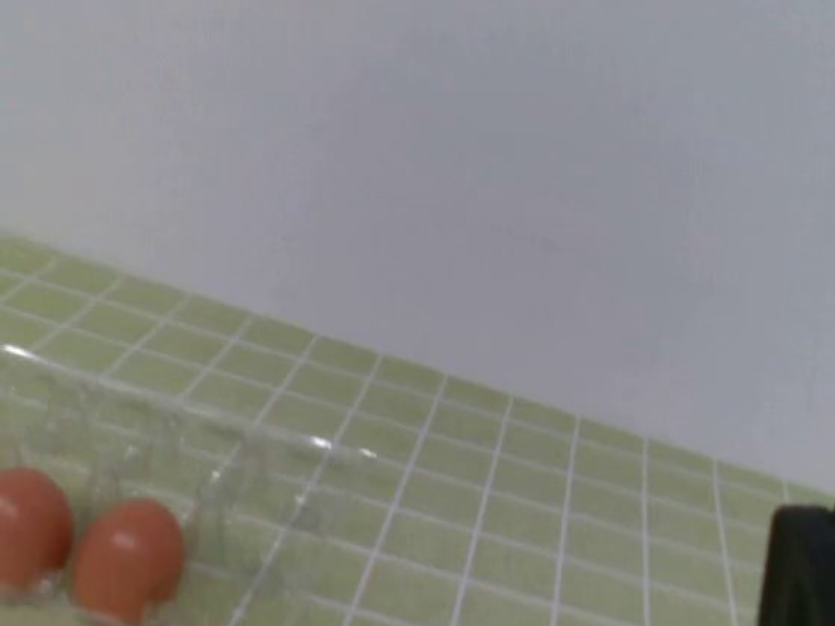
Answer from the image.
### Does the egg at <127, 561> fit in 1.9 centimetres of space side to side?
no

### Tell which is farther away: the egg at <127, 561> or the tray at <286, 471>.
the tray

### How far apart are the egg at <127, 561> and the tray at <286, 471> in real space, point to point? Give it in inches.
5.3 inches

